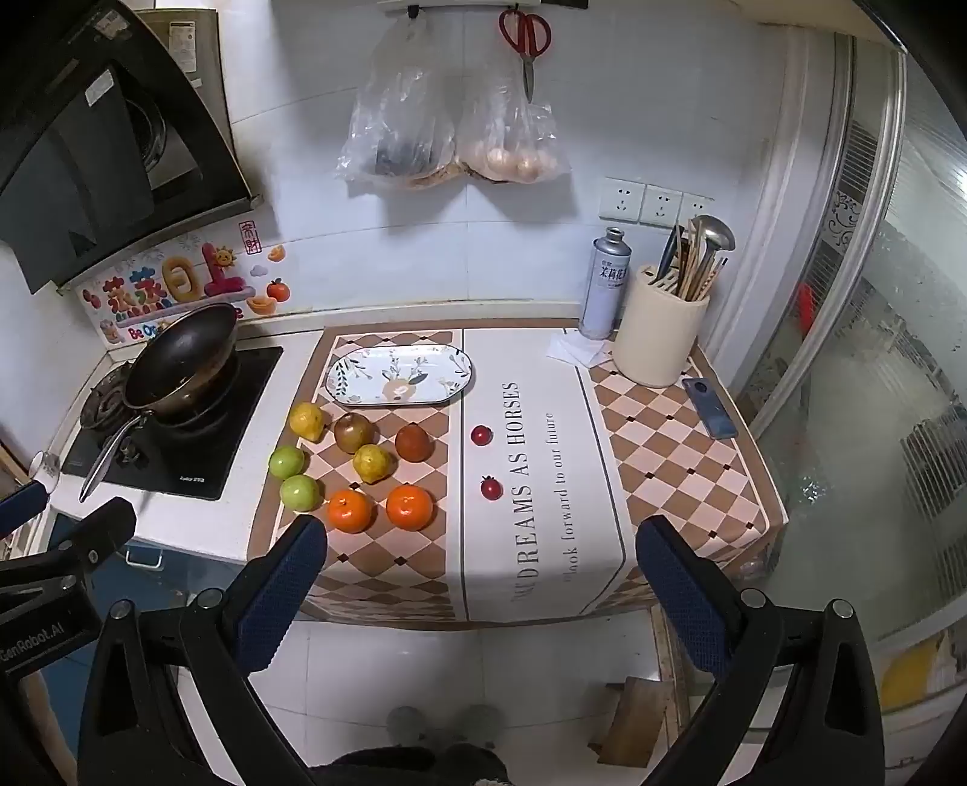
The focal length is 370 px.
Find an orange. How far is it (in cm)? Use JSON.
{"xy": [408, 503], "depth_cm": 48.2}
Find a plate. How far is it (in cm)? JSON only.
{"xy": [424, 375], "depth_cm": 69.6}
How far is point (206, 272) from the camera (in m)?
0.671
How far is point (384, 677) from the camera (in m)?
0.938
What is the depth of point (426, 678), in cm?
94.5
